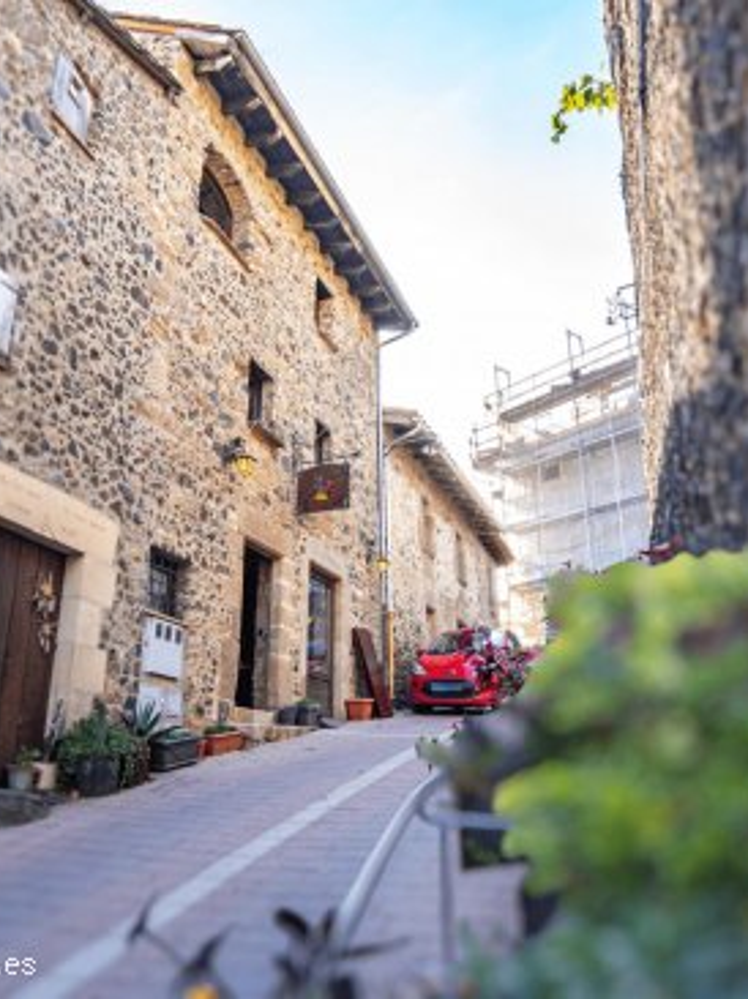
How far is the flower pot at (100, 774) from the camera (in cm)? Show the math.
Endpoints: (74, 775), (120, 775)
Actual size ≈ 31.4 cm
Size in pixels = 120 - 74 = 46 px
Focal length ≈ 800 px
Distance = focal length · actual size / size in pixels = 800 · 31.4 / 46 = 546.1 cm
